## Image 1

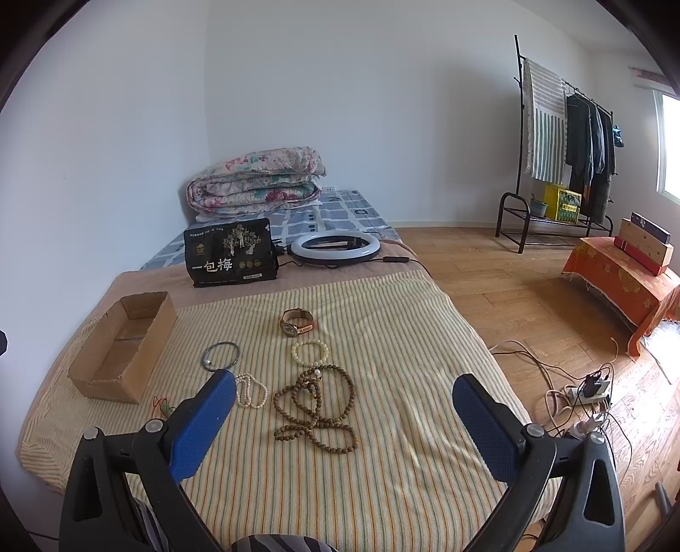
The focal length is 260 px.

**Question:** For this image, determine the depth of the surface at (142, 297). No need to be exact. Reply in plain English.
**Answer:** The image puts the surface at (142, 297) at a depth of 473 mm.

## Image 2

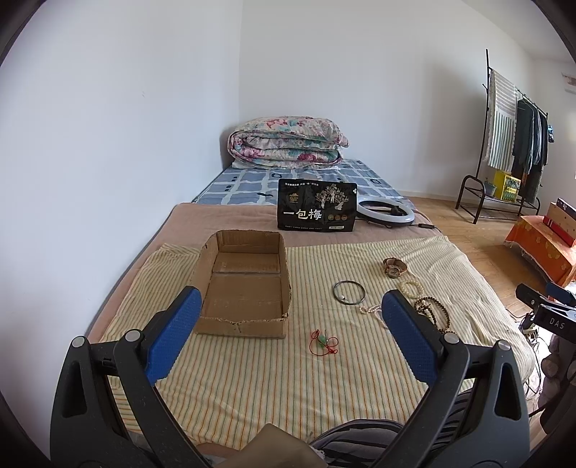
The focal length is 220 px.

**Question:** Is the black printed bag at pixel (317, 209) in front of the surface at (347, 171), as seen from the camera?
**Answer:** Yes.

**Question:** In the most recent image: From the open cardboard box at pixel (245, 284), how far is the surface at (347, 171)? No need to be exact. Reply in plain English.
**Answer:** As the crow flies, the open cardboard box at pixel (245, 284) to the surface at (347, 171) is 1199 mm.

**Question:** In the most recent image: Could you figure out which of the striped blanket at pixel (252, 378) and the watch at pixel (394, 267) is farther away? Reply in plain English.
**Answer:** Checking the striped blanket at pixel (252, 378) against the watch at pixel (394, 267), the farther from the camera turns out to be the watch.

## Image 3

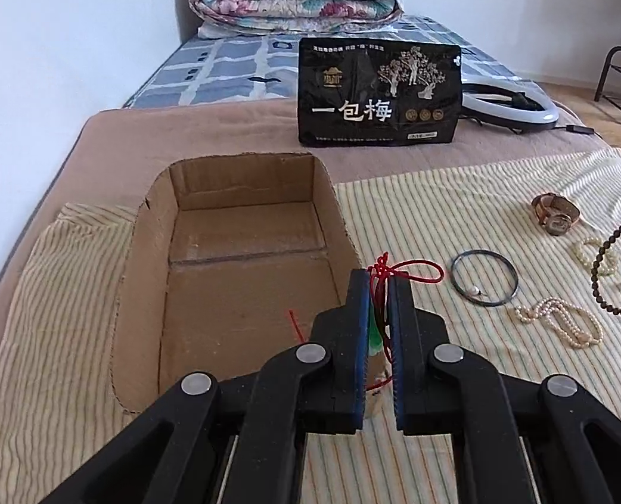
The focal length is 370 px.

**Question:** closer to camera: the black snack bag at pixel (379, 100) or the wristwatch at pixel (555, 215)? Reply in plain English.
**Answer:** Of the two, the black snack bag at pixel (379, 100) and the wristwatch at pixel (555, 215), the one nearest the camera is the wristwatch.

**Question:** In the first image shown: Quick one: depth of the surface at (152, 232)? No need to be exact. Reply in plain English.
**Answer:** By my estimate, the surface at (152, 232) is 911 mm from the camera.

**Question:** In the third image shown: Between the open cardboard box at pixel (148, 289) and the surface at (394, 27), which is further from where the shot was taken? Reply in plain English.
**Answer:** Out of the surface at (394, 27) and the open cardboard box at pixel (148, 289), the one further from the camera is the surface at (394, 27).

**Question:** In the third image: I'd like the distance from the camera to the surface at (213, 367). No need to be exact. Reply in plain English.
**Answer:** The range from the camera to the surface at (213, 367) is 271 mm.

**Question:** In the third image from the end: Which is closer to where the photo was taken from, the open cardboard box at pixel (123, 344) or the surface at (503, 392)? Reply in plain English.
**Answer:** Looking at the open cardboard box at pixel (123, 344) and the surface at (503, 392), the camera sits closer to the surface at (503, 392).

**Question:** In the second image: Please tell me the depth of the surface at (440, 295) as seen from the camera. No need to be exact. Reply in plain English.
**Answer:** The surface at (440, 295) lies at roughly 418 mm from the camera.

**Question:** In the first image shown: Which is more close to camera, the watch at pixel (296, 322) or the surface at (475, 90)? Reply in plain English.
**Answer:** Of the watch at pixel (296, 322) and the surface at (475, 90), the camera is closer to the watch at pixel (296, 322).

